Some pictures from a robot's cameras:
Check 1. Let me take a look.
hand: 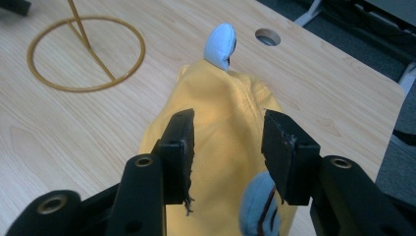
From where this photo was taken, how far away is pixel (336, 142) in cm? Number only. 30.1
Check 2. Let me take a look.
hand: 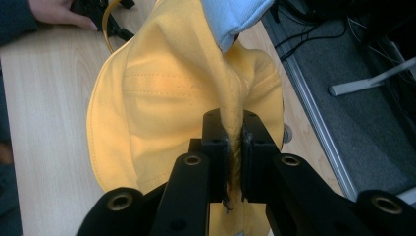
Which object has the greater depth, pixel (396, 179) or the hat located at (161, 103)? pixel (396, 179)
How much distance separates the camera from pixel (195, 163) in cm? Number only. 7.0
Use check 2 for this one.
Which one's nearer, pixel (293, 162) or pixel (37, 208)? pixel (293, 162)
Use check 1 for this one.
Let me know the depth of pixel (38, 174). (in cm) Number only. 22.5
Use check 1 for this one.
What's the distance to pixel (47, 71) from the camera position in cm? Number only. 29.1
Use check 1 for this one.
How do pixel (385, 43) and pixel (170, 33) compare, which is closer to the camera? pixel (170, 33)
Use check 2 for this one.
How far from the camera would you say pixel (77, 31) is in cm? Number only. 44.8
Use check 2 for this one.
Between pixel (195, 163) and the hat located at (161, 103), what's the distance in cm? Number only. 7.4
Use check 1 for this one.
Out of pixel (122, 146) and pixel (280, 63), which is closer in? pixel (122, 146)
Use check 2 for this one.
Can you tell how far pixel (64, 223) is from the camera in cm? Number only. 34.3
